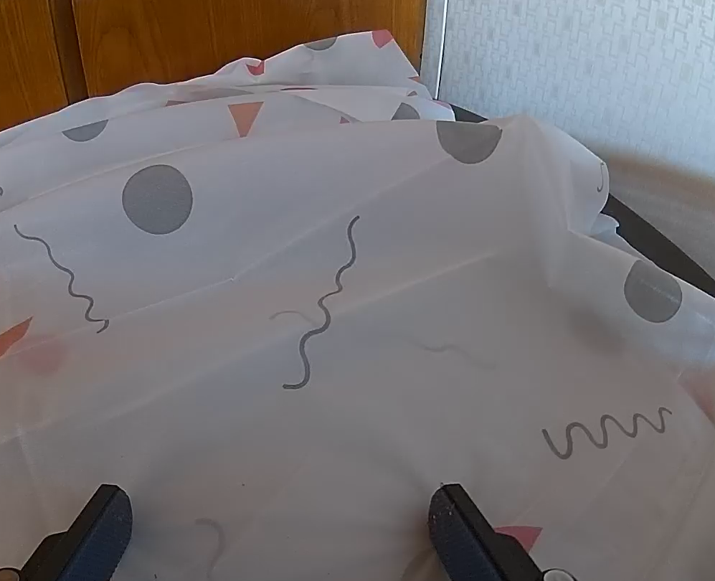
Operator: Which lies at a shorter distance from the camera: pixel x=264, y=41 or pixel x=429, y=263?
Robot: pixel x=429, y=263
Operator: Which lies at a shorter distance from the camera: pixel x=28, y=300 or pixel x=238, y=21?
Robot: pixel x=28, y=300
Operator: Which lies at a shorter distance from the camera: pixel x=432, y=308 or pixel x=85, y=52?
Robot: pixel x=432, y=308
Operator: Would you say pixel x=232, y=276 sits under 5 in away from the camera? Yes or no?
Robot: No.
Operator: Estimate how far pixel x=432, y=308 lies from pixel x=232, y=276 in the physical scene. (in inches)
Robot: 3
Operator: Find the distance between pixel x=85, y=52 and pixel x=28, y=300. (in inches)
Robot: 10
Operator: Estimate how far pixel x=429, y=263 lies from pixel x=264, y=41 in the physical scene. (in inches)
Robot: 13
